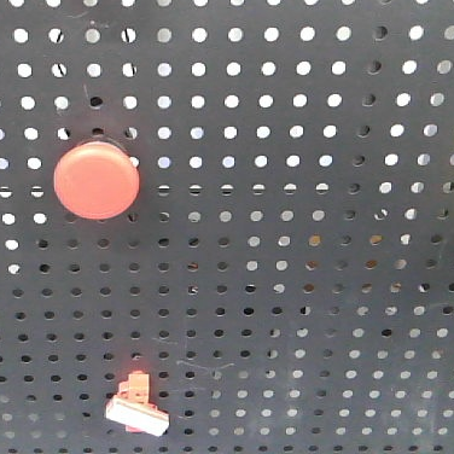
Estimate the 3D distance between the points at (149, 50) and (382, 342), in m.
0.218
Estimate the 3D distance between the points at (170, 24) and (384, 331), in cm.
21.6
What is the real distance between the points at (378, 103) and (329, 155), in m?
0.033
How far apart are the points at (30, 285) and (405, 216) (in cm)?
20.1
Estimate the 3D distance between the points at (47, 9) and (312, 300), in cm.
20.8
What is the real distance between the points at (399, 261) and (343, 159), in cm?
7.3
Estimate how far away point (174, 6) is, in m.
0.256
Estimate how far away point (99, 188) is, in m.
0.270
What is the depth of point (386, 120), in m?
0.282
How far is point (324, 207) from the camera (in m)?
0.302
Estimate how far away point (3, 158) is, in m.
0.285
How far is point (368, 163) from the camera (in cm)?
29.4
